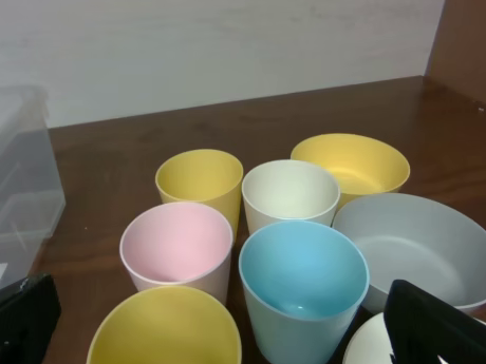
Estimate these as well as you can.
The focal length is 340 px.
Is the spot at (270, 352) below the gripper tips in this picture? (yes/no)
Yes.

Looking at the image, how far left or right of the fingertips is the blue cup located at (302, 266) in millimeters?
62 mm right.

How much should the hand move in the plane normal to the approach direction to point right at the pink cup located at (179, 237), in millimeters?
31 mm left; 85 mm down.

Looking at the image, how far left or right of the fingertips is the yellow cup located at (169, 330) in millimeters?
30 mm left.

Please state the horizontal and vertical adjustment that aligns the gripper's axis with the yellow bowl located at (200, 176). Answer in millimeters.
18 mm left; 64 mm down.

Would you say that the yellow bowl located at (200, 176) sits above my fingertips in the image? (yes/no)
Yes.

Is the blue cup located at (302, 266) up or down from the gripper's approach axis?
Down.

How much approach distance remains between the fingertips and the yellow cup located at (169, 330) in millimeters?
81 mm.

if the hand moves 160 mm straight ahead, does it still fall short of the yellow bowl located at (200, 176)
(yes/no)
Yes.

